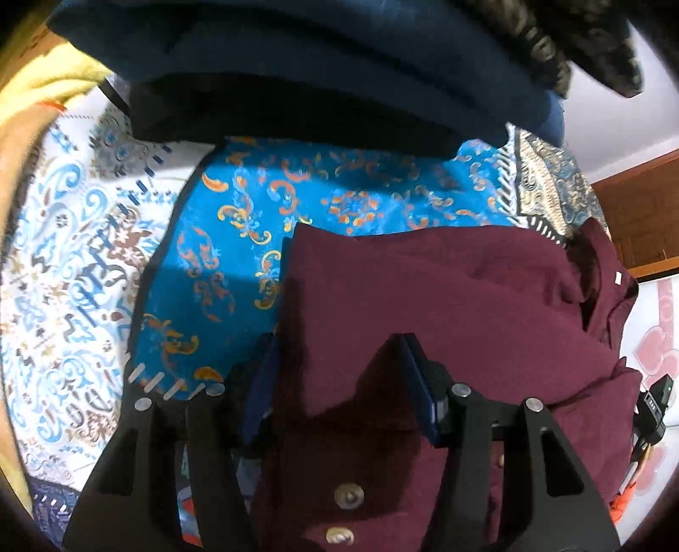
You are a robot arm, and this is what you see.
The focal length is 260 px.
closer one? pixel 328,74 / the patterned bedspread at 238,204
Pixel 328,74
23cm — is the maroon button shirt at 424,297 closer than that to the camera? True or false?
True
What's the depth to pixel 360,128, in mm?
About 133mm
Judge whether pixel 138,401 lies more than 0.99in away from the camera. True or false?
True
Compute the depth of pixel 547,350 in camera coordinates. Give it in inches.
About 4.6in
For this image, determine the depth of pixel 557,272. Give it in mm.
About 136mm
